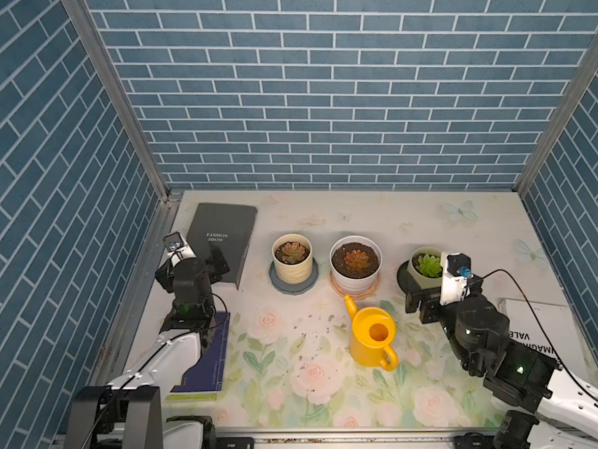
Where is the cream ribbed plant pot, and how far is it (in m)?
(292, 253), 0.969 m
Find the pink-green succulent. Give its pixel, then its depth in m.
(289, 252), 0.971 m
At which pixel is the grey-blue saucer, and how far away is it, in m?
(291, 289), 0.991 m
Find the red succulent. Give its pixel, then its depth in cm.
(358, 260), 93.5 cm
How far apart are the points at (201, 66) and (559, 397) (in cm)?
99.7
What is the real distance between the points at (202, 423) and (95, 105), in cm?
77.1
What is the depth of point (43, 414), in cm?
73.8
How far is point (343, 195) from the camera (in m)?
1.230
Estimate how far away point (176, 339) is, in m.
0.595
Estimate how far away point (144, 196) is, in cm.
116.8
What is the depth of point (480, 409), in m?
0.818
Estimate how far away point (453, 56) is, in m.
0.931
